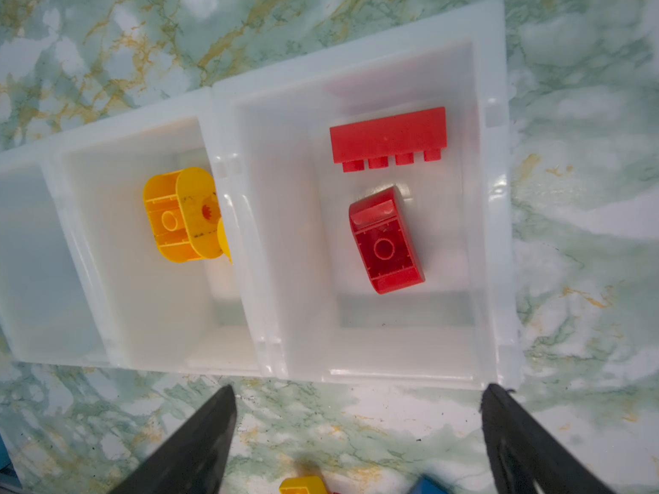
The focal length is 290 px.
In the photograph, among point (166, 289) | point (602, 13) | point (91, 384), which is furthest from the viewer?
point (91, 384)

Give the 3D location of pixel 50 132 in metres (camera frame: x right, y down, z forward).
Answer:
(-0.261, -0.102, 0.295)

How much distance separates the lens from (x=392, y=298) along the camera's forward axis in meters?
0.208

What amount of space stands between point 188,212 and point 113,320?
0.260 ft

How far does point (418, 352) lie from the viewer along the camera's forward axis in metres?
0.181

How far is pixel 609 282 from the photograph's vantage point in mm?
157

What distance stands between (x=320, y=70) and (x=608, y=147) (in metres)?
0.160

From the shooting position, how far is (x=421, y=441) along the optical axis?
0.233 metres

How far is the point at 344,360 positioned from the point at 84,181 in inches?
7.53

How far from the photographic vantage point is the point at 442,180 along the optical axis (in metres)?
0.176

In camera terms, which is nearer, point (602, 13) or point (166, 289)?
point (602, 13)

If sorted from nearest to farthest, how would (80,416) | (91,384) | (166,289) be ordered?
1. (166,289)
2. (91,384)
3. (80,416)

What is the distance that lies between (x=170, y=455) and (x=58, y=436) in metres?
0.545

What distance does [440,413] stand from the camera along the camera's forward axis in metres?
0.220

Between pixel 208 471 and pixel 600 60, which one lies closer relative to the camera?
pixel 208 471

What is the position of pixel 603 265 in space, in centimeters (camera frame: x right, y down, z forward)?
(16.5, 1.0, 15.6)

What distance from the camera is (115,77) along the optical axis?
25.2cm

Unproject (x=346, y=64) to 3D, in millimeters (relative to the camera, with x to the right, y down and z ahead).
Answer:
(7, -66, 109)

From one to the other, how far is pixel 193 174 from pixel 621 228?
27.2 centimetres

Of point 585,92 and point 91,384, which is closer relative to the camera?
point 585,92

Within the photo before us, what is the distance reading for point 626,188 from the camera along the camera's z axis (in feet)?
0.470

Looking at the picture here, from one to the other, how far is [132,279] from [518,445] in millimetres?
230

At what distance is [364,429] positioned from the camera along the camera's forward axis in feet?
0.822
